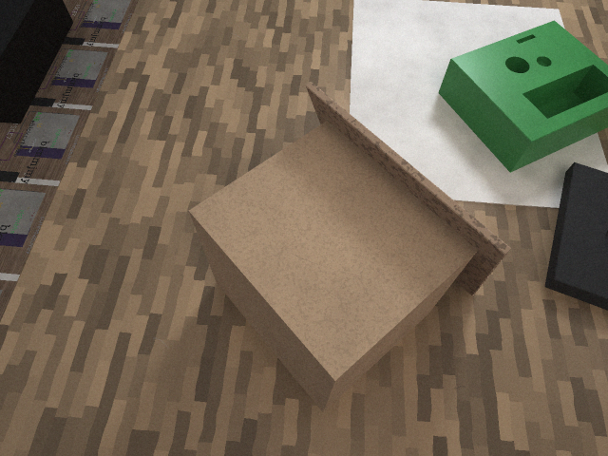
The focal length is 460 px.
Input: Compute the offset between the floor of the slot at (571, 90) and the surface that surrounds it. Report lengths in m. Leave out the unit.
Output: 0.032
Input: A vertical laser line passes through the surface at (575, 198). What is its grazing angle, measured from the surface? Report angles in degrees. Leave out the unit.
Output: 90
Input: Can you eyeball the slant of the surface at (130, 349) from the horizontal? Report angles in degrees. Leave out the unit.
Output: 0
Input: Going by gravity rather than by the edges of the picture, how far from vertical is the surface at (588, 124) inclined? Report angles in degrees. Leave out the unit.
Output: 0
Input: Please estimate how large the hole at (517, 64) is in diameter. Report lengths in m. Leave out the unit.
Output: 0.020
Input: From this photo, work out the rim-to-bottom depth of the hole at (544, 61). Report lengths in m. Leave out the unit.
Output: 0.005
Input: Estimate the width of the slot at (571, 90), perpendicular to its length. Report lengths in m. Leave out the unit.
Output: 0.030
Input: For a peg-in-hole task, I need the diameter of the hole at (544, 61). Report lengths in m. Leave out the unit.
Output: 0.013
